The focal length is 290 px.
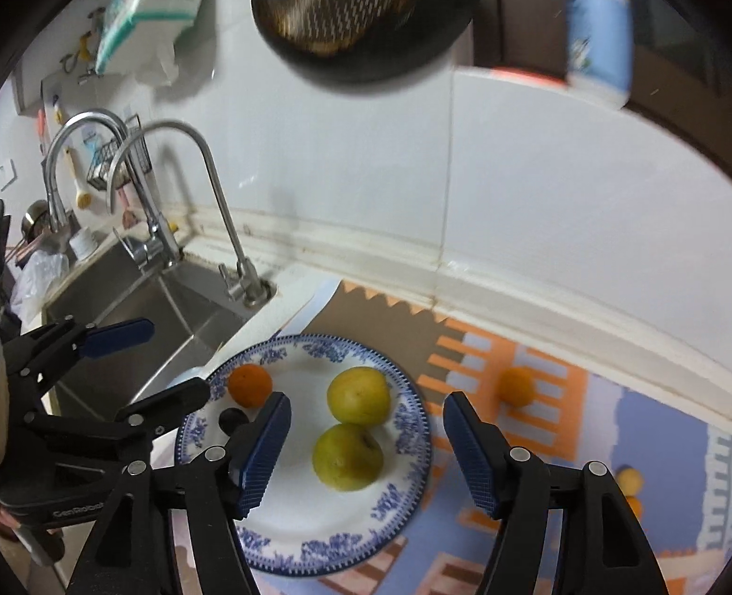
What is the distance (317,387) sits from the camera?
24.7 cm

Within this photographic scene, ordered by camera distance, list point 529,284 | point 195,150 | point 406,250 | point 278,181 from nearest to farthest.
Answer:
point 529,284
point 406,250
point 278,181
point 195,150

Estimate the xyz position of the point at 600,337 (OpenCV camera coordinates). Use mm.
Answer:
(246, 36, 228)

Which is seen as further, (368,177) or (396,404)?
(368,177)

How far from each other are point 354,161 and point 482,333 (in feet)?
0.731

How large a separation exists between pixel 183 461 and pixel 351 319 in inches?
8.69

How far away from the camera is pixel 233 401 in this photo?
0.235m

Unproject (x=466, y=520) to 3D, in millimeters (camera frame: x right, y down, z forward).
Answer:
(73, 160, 154)

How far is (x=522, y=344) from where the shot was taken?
0.861 feet

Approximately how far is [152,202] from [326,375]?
45.8cm

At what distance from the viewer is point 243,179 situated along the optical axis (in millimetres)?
382

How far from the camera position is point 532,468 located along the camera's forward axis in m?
0.061

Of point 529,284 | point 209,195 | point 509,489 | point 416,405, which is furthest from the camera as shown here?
point 209,195

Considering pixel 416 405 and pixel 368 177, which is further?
pixel 368 177

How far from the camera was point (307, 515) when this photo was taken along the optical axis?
6.40 inches

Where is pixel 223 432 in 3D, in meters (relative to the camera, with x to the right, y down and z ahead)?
(-0.121, 0.111, 0.204)

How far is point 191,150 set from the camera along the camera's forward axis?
1.301 ft

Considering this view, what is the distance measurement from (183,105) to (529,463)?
579 millimetres

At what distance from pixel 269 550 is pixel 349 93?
15.31 inches

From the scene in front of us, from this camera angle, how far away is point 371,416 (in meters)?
0.195

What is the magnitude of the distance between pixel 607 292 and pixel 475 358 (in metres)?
0.158

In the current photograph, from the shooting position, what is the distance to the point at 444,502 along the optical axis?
6.59 inches

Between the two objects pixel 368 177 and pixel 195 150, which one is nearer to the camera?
pixel 368 177
